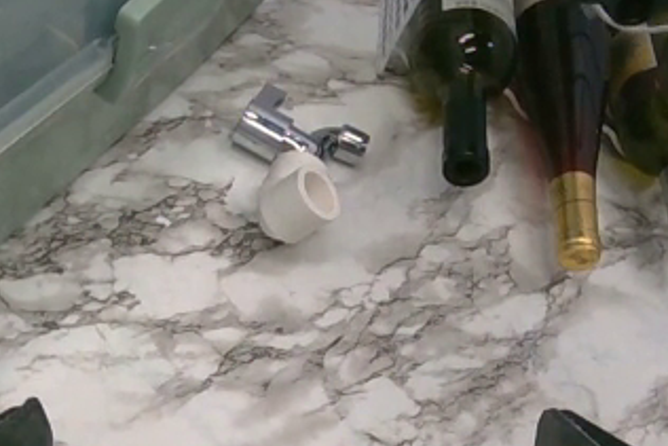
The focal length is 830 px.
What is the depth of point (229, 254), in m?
0.47
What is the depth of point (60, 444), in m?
0.38
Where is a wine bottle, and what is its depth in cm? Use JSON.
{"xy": [464, 39], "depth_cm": 54.9}
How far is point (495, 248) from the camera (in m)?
0.56
